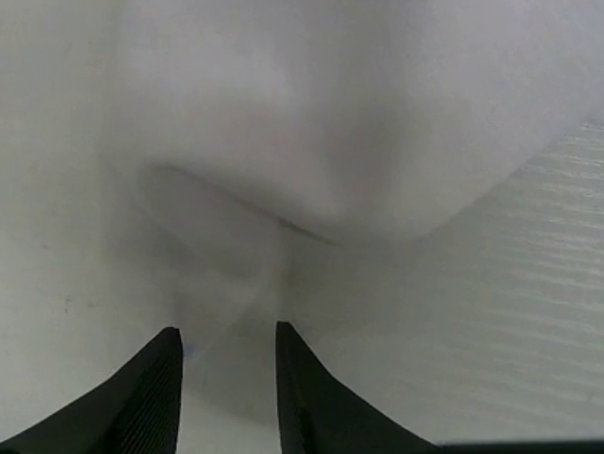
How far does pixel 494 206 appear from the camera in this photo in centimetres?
13.2

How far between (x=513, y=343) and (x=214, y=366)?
7.4 centimetres

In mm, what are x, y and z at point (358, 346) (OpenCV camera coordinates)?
(13, 29, 147)

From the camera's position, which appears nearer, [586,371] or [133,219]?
[586,371]

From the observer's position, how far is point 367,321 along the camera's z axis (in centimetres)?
14.5

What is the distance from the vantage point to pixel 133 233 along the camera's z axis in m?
0.156

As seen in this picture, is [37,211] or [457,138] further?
[37,211]

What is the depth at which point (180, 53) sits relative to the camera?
143 mm

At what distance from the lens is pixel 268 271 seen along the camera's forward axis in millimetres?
149

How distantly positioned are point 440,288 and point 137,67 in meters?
0.088

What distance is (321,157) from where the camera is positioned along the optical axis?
0.139 m

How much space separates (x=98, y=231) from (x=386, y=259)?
0.076 metres

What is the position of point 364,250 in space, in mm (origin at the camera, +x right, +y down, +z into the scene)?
(14, 5, 141)

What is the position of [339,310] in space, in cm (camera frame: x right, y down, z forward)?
(0.9, 2.0, 14.6)

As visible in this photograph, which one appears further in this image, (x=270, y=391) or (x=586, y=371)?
(x=270, y=391)

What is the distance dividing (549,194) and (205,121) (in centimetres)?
7.7

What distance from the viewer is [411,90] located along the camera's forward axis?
0.431 feet

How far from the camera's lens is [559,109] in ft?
0.410

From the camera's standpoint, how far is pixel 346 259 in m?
0.143

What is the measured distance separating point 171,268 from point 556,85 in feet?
0.318

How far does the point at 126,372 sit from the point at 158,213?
54 mm
